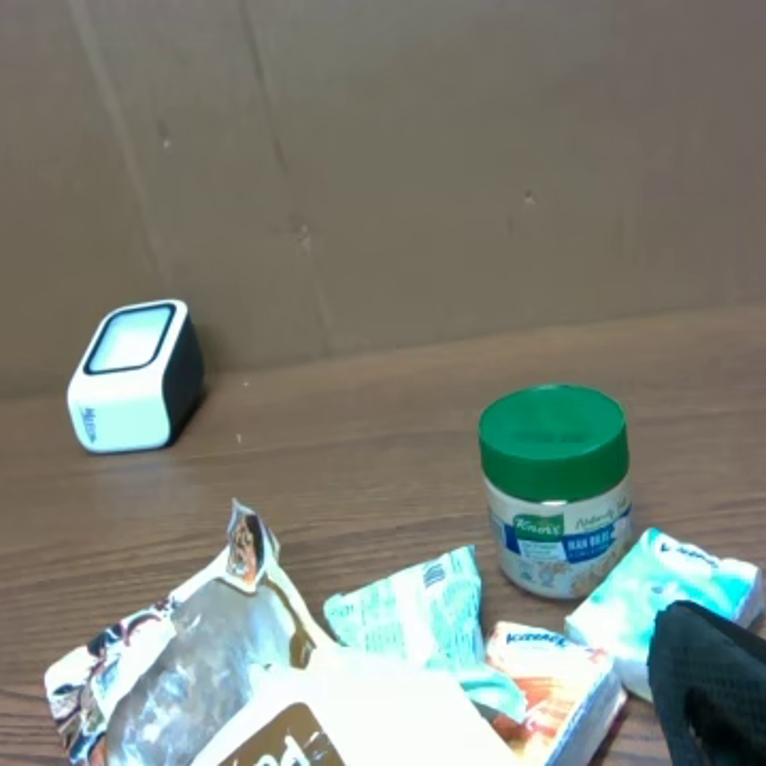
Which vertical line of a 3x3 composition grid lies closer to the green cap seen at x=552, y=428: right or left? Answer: right
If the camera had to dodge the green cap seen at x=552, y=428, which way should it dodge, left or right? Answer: left
